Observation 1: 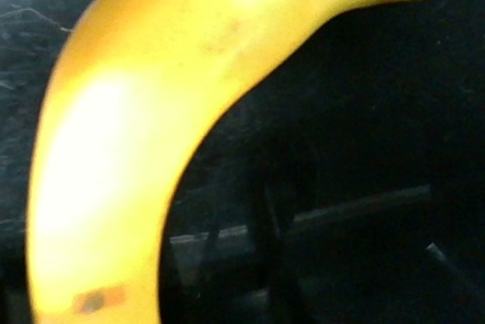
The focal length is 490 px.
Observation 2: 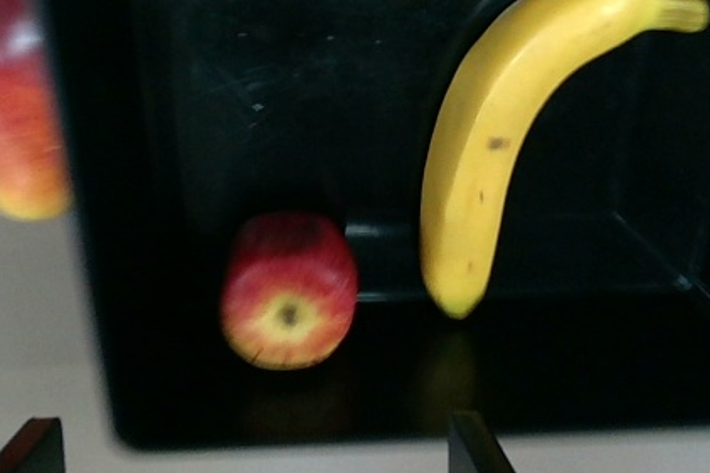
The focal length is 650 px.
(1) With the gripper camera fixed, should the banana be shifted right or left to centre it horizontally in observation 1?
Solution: right
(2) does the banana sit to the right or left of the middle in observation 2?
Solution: right
